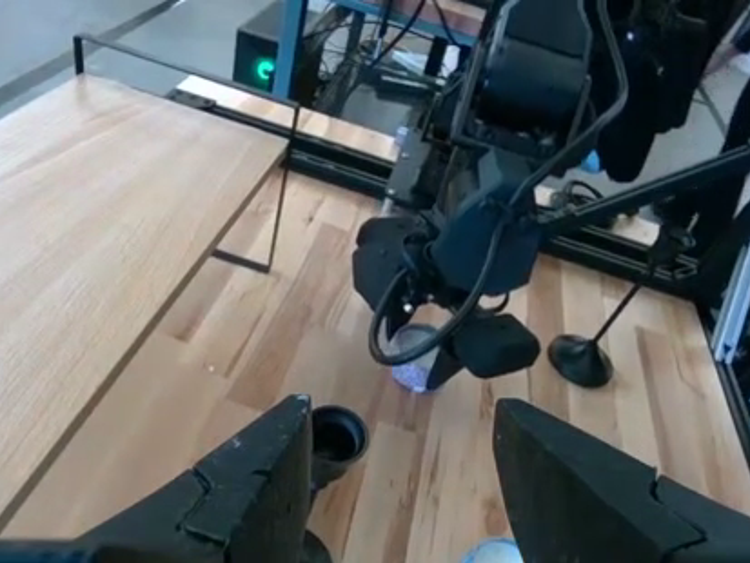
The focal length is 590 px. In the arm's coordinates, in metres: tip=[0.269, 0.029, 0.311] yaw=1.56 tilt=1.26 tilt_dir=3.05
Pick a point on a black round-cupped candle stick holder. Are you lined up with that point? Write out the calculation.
Black round-cupped candle stick holder: pixel (338, 425)
Where the gripper would land if it went straight down: below the picture
Offset right in the picture ~ 0.014 m
Offset up in the picture ~ 0.121 m
Picture right, in the arm's axes = (cos(yaw), sin(yaw)) = (cos(1.56), sin(1.56)) = (0.011, 1.000)
Picture up, in the arm's axes = (-sin(yaw), cos(yaw)) = (-1.000, 0.011)
Move = offset right * picture right + offset up * picture up = 0.014 * (0.011, 1.000) + 0.121 * (-1.000, 0.011) = (-0.121, 0.015) m
Target = tip + move = (0.269, 0.029) + (-0.121, 0.015) = (0.148, 0.044) m
Length of the move = sqrt((-0.121)**2 + 0.015**2) = 0.122 m
Lined up (within 0.02 m)? 0.122 >= 0.02, so no
